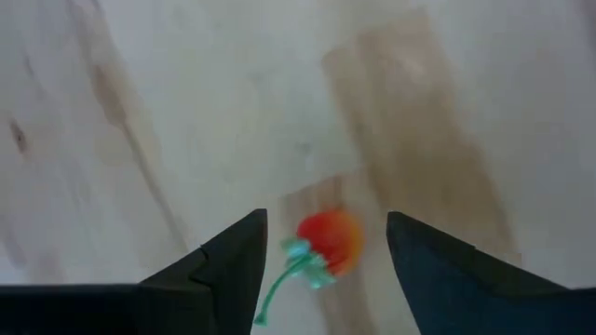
Input: Identify whichever of the small red fruit seen at <331, 239> and the spot at pixel <131, 95> lies farther from the camera. Answer in a sentence.
Output: Between the small red fruit seen at <331, 239> and the spot at pixel <131, 95>, the more distant from the lens is the spot at pixel <131, 95>.
Input: What's the range from the camera to the spot at pixel <277, 286>, in cm? Answer in a sentence.
Output: Measured from the camera, the spot at pixel <277, 286> is 13.6 cm away.
Input: The small red fruit seen at <331, 239> from the spot at pixel <444, 110>, distance, in cm? Answer in a sentence.
Output: The spot at pixel <444, 110> lies at a distance from the small red fruit seen at <331, 239> of about 6.5 cm.
